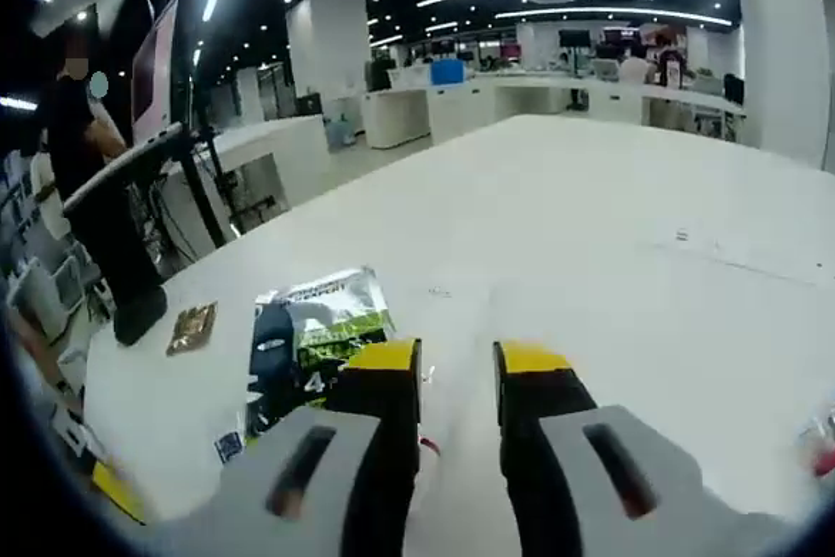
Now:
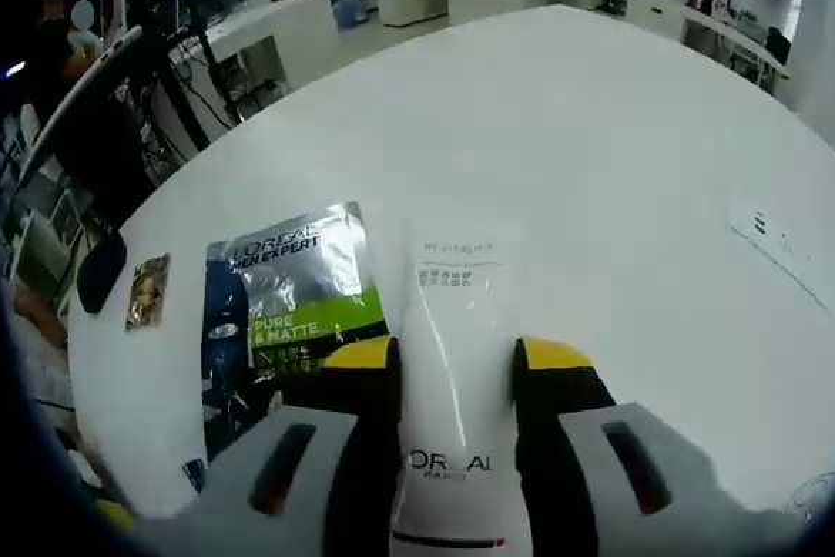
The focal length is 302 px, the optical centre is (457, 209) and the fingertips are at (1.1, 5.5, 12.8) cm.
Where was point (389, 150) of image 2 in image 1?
[391, 236]
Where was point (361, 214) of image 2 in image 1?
[375, 273]
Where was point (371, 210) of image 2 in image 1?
[382, 274]
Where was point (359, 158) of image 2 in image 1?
[370, 242]
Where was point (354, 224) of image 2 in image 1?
[370, 277]
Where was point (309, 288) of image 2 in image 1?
[341, 313]
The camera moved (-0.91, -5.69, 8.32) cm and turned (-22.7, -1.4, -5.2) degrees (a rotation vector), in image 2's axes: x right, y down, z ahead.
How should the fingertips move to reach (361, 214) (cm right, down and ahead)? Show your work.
In image 1: (375, 273)
Lens distortion: small
Without the rotation = (375, 273) rotated by (22.7, 1.4, 5.2) degrees = (383, 144)
Disparity in y = 144 − 214 = -70 px
Pixels from centre = 144 − 209 = -65 px
Depth = (focal length × move down − pixels from centre × move ahead) ÷ disparity = (302 × (-5.69) − (-65) × 8.32) ÷ (-70) = (-1718.38 − (-540.8)) ÷ (-70) = -1177.58 ÷ (-70) = 16.8 cm
Right of the camera ≈ -5.6 cm
Down from the camera ≈ 0.3 cm
From the fingertips = (right, down, depth) − fingertips = (-5.6, 0.3, 16.8) − (1.1, 5.5, 12.8) = (-6.7, -5.2, 4.0) cm
Would closing now pinch that exact spot? no
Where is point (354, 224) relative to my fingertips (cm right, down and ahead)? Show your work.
In image 1: (370, 277)
Lens distortion: small
Without the rotation = (370, 277) rotated by (22.7, 1.4, 5.2) degrees = (378, 148)
Disparity in y = 148 − 224 = -76 px
Pixels from centre = 148 − 209 = -61 px
Depth = (focal length × move down − pixels from centre × move ahead) ÷ disparity = (302 × (-5.69) − (-61) × 8.32) ÷ (-76) = (-1718.38 − (-507.52)) ÷ (-76) = -1210.86 ÷ (-76) = 15.9 cm
Right of the camera ≈ -5.7 cm
Down from the camera ≈ 0.8 cm
From the fingertips = (right, down, depth) − fingertips = (-5.7, 0.8, 15.9) − (1.1, 5.5, 12.8) = (-6.8, -4.7, 3.1) cm
Would closing now pinch that exact spot? no
